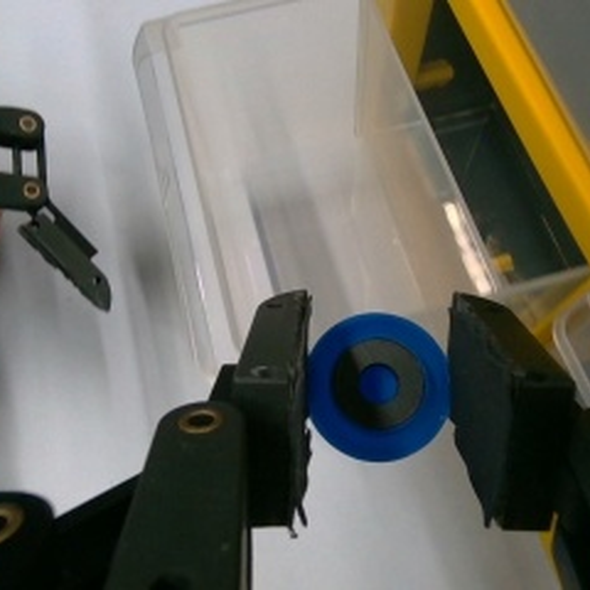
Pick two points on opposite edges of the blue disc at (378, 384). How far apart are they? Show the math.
Physical size: about 2.4 cm
Opposite edges: (378, 313), (378, 460)
Apparent size = 460 - 313 = 147 px
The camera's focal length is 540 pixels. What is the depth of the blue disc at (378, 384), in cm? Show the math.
Distance = focal length * physical size / apparent size = 540 * 2.4 / 147 = 8.8 cm
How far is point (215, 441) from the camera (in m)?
0.06
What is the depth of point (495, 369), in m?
0.07
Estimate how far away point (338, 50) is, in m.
0.21
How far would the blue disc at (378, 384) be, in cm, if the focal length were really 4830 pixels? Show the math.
Distance = focal length * physical size / apparent size = 4830 * 2.4 / 147 = 78.9 cm
